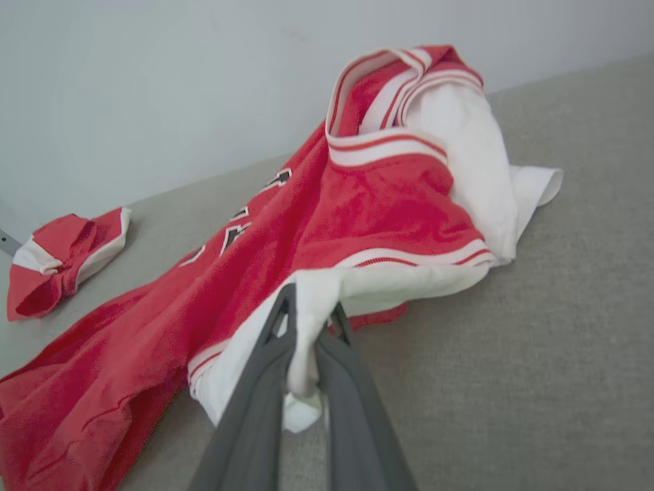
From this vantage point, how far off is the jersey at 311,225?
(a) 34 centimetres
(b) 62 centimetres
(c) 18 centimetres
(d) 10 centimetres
c
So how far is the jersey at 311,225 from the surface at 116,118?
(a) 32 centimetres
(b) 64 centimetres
b
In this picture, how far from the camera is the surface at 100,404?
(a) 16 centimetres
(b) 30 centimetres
a
